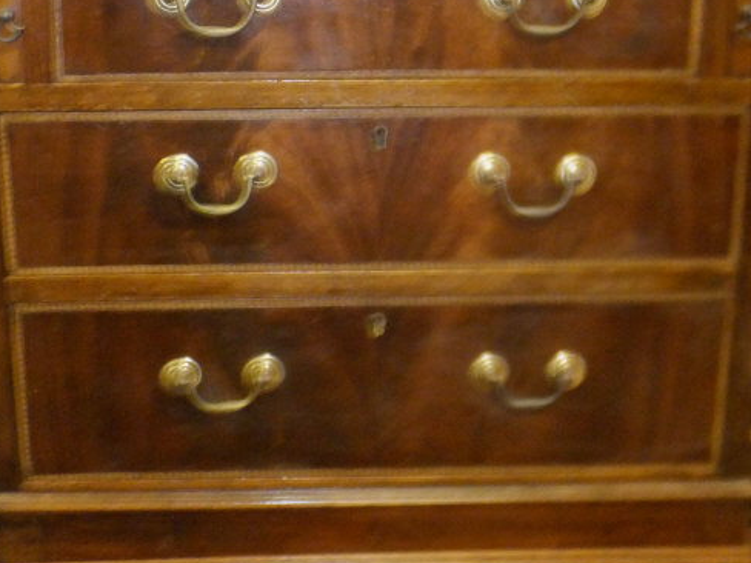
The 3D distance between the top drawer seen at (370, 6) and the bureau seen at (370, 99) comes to 8 cm.
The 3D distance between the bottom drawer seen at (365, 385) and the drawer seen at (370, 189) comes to 19 cm.
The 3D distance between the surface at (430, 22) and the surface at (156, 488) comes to 52 cm.
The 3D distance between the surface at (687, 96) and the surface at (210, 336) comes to 50 cm.
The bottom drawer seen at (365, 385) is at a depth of 168 cm.
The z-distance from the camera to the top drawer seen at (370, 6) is 159 cm.
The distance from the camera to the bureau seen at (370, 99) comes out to 160 cm.
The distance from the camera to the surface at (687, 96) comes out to 163 cm.
